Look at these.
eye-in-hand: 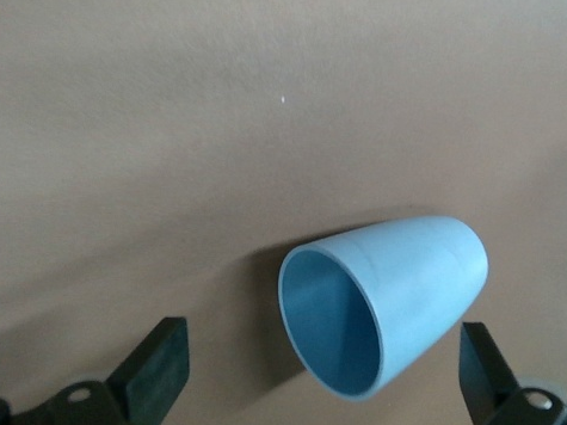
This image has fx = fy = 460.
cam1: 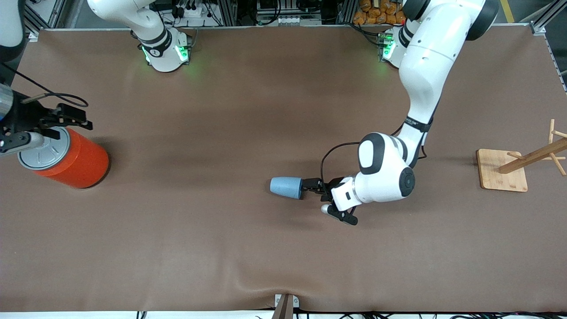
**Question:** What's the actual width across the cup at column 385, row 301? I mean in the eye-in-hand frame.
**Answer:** 6.8 cm

